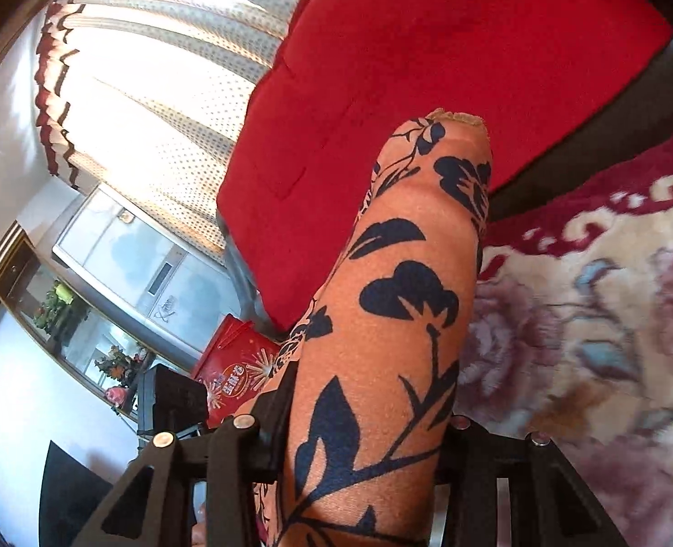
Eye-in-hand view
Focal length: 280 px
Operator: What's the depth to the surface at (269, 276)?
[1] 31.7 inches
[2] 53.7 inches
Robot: [1]
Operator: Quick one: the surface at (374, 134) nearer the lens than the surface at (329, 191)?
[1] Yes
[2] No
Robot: [1]
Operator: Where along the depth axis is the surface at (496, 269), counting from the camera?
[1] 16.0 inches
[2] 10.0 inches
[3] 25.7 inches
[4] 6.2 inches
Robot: [2]
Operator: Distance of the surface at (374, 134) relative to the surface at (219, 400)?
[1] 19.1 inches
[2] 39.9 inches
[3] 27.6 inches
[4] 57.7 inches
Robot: [3]
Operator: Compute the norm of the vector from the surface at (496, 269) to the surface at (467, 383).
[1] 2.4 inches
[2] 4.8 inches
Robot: [2]
